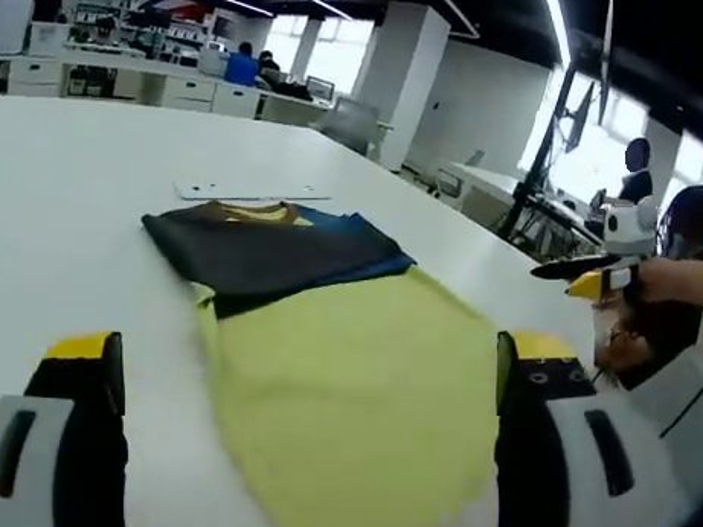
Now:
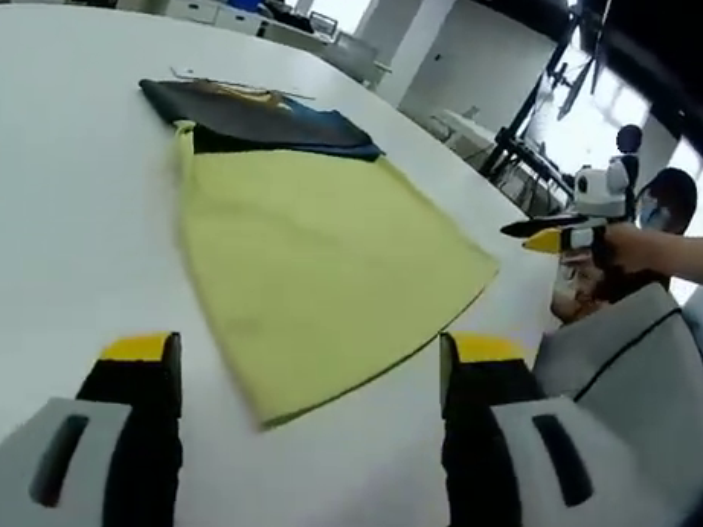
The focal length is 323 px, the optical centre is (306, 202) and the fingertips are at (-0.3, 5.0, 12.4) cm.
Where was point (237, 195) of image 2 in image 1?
[271, 371]
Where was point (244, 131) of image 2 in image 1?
[265, 279]
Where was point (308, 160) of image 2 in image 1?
[337, 294]
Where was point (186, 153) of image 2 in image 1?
[209, 330]
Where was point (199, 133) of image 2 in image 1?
[219, 301]
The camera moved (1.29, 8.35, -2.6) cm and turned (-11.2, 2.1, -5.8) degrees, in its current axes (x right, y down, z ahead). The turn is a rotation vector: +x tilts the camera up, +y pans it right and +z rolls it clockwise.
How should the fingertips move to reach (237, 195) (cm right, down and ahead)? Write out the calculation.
Same point in image 1: (271, 371)
Lens distortion: too large to triangulate
Estimated depth ≈ 26.2 cm
Right of the camera = (x - centre x) * depth / focal length = (237 - 306) * 26.2 / 323 = -5.6 cm
Down from the camera = (y - centre y) * depth / focal length = (195 - 202) * 26.2 / 323 = -0.6 cm
Offset = (right, down, depth) - fingertips = (-5.6, -0.6, 26.2) - (-0.3, 5.0, 12.4) = (-5.3, -5.6, 13.8) cm
Is that point where the fingertips would close? no
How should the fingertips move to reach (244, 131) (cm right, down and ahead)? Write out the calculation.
Same point in image 1: (265, 279)
Lens distortion: small
With the camera's turn undone = (265, 279) rotated by (11.2, -2.1, 5.8) degrees = (250, 210)
Parallax in y = 210 - 131 = 79 px
Pixels from centre = 210 - 202 = 8 px
Depth = (focal length * move down - pixels from centre * move ahead) / parallax = (323 * 8.35 - 8 * (-2.6)) / 79 = (2697.05 - (-20.8)) / 79 = 2717.85 / 79 = 34.4 cm
Right of the camera ≈ -6.8 cm
Down from the camera ≈ -7.8 cm
Offset = (right, down, depth) - fingertips = (-6.8, -7.8, 34.4) - (-0.3, 5.0, 12.4) = (-6.5, -12.8, 22.0) cm
Is that point where the fingertips would close? no
